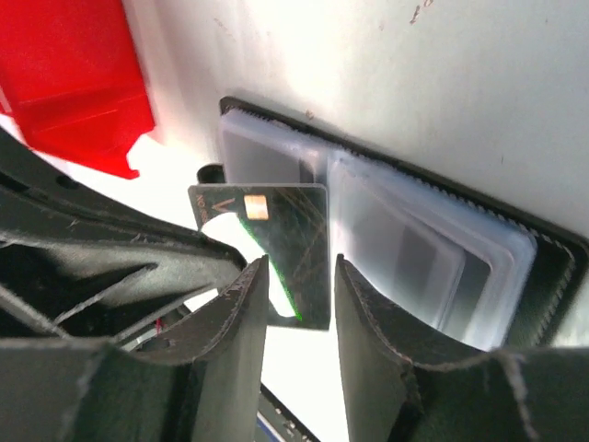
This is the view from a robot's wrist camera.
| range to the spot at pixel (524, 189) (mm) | 99 |
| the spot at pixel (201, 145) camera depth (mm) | 233 |
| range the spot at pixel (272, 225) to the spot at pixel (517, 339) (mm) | 99 |
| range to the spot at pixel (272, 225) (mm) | 170 |
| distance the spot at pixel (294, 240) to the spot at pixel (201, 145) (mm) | 101 |
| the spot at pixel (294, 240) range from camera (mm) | 167 |
